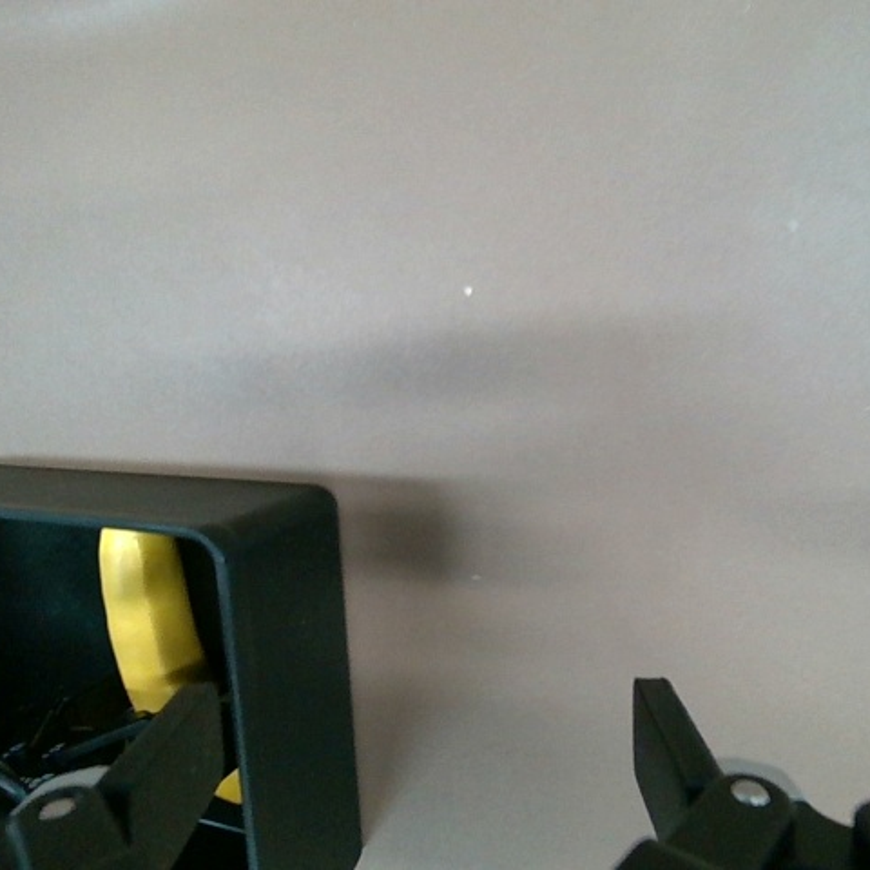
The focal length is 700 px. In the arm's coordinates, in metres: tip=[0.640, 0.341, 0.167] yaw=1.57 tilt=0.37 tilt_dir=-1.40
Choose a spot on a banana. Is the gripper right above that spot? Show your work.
Banana: at (144, 608)
Where the gripper would land: (578, 507)
Gap right in the picture: about -0.223 m
Gap up in the picture: about -0.064 m
Picture right, in the arm's axes = (cos(yaw), sin(yaw)) = (cos(1.57), sin(1.57)) = (0.001, 1.000)
Picture up, in the arm's axes = (-sin(yaw), cos(yaw)) = (-1.000, 0.001)
Move = gap right * picture right + gap up * picture up = -0.223 * (0.001, 1.000) + (-0.064) * (-1.000, 0.001) = (0.064, -0.223) m
Target = tip + move = (0.640, 0.341) + (0.064, -0.223) = (0.704, 0.118) m
Distance to move = sqrt(0.064^2 + (-0.223)^2) = 0.232 m
Lined up (within 0.02 m)? 0.232 >= 0.02, so no
